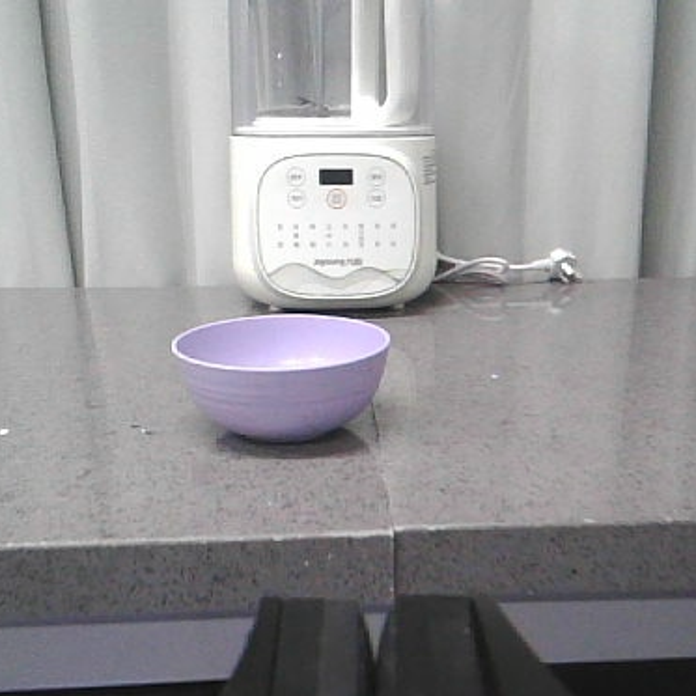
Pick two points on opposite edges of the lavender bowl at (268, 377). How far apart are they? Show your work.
Actual size ~ 11.6 cm
Edge pixels: (183, 377), (381, 377)
Size in pixels = 381 - 183 = 198 px
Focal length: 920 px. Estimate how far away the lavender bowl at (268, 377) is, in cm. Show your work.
Depth = focal length * actual size / size in pixels = 920 * 11.6 / 198 = 53.9 cm
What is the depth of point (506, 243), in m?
1.07
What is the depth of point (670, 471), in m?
0.52
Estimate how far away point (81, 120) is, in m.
0.99
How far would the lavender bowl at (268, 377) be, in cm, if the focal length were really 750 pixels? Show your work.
Depth = focal length * actual size / size in pixels = 750 * 11.6 / 198 = 43.9 cm
